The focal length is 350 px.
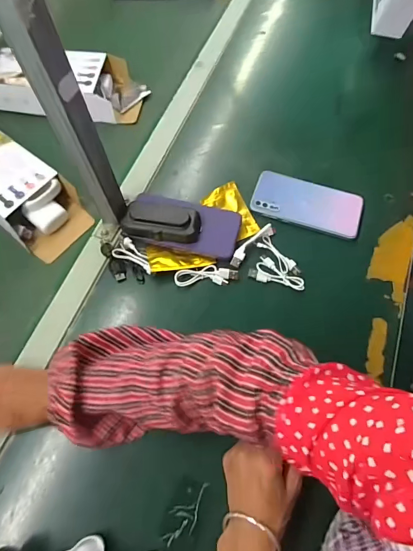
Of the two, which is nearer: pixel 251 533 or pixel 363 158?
pixel 251 533

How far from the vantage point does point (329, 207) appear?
517 mm

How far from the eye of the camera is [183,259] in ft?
1.59

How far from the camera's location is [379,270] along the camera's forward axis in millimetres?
479

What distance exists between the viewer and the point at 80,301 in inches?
18.57

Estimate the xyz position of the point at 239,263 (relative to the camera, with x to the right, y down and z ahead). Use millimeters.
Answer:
(46, -17, 481)

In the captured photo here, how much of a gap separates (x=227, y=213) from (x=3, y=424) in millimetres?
366

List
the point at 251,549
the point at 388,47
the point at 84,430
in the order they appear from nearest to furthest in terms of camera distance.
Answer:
the point at 251,549, the point at 84,430, the point at 388,47

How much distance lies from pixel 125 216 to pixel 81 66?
11.51 inches

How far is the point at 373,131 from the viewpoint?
70.0 centimetres

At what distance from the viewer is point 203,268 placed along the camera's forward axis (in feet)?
1.57

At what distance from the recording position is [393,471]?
0.17 metres

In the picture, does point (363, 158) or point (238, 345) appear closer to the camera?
point (238, 345)

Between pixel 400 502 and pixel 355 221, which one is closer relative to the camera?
pixel 400 502

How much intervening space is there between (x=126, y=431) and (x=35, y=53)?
37.4 cm

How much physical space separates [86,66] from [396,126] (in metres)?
0.58

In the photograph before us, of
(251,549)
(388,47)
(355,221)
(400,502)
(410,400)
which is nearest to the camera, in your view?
(400,502)

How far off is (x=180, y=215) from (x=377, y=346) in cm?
30.6

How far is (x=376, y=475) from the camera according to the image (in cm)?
18.2

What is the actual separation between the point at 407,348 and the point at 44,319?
1063mm

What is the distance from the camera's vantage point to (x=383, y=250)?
494mm

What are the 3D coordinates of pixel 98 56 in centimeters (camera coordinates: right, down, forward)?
(-18.4, -37.2, 59.0)

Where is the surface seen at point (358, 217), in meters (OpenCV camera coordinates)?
(0.221, -0.084, 0.505)
